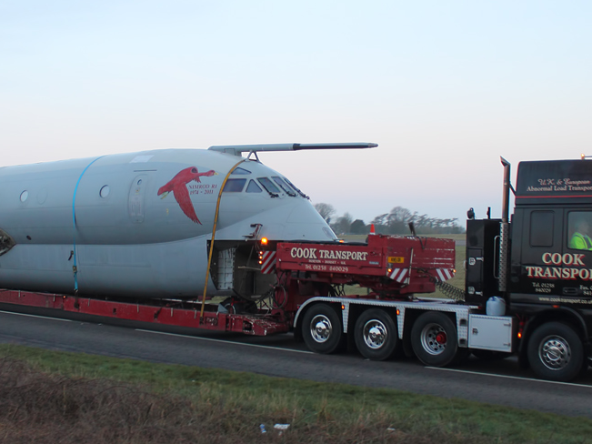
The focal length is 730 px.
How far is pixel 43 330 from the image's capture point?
16234mm

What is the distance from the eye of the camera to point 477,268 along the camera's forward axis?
13124mm

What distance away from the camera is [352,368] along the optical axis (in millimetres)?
12716

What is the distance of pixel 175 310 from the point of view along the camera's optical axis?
16.1 metres

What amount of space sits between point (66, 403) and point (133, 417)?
89cm

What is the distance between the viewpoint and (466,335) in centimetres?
1270

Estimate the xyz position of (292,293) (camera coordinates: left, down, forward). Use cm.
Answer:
(8, 149, 1520)

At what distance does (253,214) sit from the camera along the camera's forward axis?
614 inches

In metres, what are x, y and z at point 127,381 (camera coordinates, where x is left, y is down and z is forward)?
(2.28, 2.17, 9.75)

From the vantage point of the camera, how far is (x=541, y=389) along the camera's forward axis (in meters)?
11.2

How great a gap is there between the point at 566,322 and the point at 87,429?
26.7ft

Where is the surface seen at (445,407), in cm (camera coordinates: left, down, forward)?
(-188, 235, 939)

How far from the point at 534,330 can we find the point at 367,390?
11.8 ft

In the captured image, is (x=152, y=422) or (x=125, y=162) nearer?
(x=152, y=422)

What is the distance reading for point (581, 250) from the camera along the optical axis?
11833mm

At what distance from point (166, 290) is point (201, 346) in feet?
7.59

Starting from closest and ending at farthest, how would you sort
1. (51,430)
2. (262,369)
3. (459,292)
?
(51,430) < (262,369) < (459,292)

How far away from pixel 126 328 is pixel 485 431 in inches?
438

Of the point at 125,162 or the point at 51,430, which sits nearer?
the point at 51,430

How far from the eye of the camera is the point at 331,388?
10.4 m

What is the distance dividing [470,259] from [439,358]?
1.84 m

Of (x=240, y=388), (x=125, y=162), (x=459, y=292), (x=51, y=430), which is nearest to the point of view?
(x=51, y=430)

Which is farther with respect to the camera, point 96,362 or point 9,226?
point 9,226
